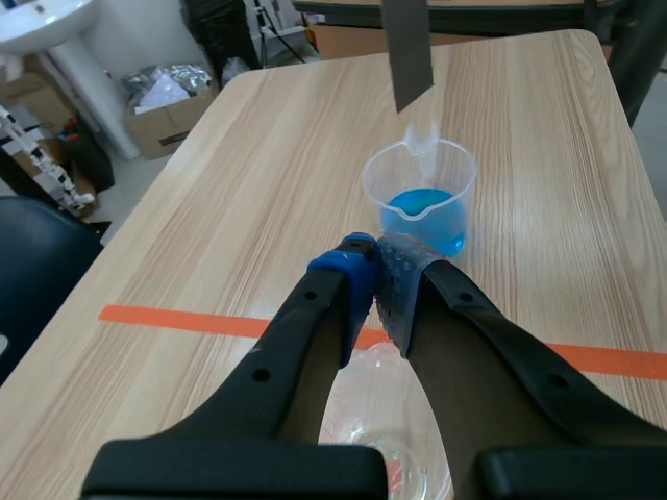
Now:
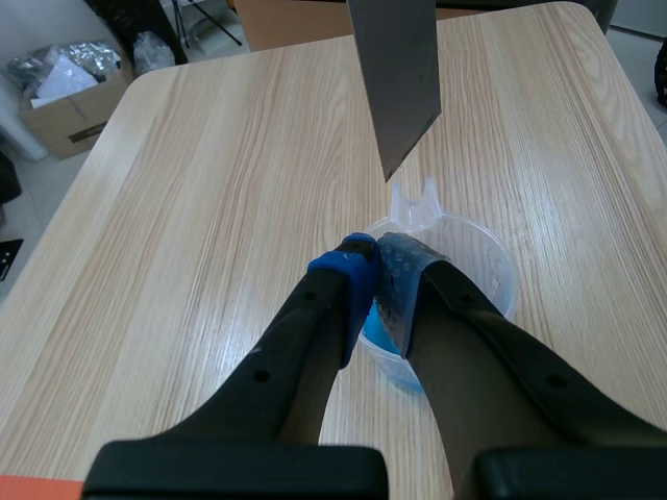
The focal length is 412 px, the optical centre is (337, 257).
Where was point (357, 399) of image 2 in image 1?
hidden
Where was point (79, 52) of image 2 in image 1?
[178, 71]
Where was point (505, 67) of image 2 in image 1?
[519, 75]
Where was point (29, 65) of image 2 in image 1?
[138, 79]
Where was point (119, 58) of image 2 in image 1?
[209, 78]
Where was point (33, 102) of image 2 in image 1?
[136, 109]
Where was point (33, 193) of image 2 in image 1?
[124, 185]
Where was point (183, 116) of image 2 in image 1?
[267, 102]
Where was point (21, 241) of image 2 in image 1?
[109, 222]
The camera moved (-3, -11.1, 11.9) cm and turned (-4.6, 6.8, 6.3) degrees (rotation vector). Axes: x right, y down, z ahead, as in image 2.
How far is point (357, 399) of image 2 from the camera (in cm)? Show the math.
Same point in image 1: hidden, so can't triangulate
Depth: about 27.2 cm
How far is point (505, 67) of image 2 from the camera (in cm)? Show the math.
Same point in image 1: (519, 75)
Lens distortion: small
With the camera's turn undone = (519, 75) rotated by (4.6, -6.8, -6.3) degrees = (447, 26)
Parallax in x = 447 - 505 = -58 px
Pixels from centre = 447 - 337 = 110 px
Depth = (focal length * move right - pixels from centre * move ahead) / parallax = (412 * (-3) - 110 * 11.9) / (-58) = (-1236 - 1309) / (-58) = -2545 / (-58) = 43.9 cm
